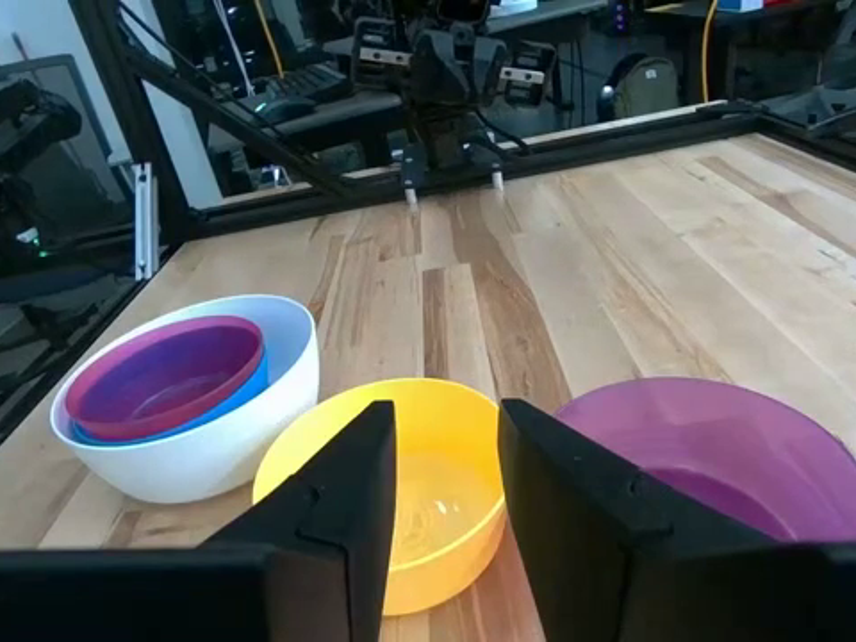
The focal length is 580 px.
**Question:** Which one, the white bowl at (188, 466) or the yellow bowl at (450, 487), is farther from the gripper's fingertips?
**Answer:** white bowl

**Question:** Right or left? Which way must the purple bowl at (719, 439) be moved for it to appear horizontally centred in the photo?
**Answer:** left

